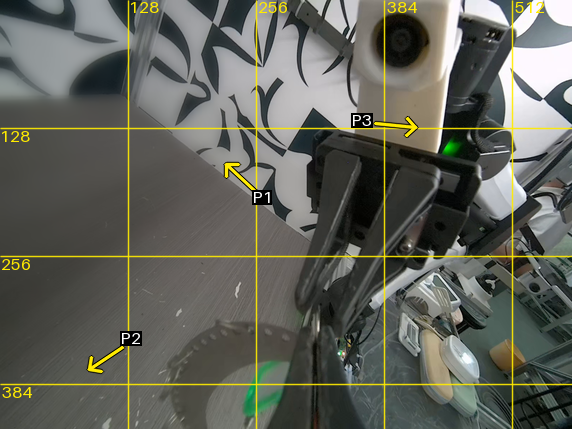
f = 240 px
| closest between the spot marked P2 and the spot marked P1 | the spot marked P2 |
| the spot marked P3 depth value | 11.9 centimeters |
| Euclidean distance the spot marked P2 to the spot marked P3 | 41.8 centimeters |
